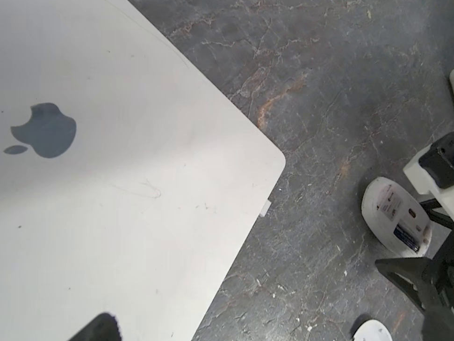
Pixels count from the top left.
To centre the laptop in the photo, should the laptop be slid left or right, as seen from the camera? Right.
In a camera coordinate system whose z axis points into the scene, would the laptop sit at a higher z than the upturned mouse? No.
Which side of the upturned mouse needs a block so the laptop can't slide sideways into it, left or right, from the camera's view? Left.
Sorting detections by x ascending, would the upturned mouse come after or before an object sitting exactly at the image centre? After.
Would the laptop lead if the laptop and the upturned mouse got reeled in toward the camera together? Yes.
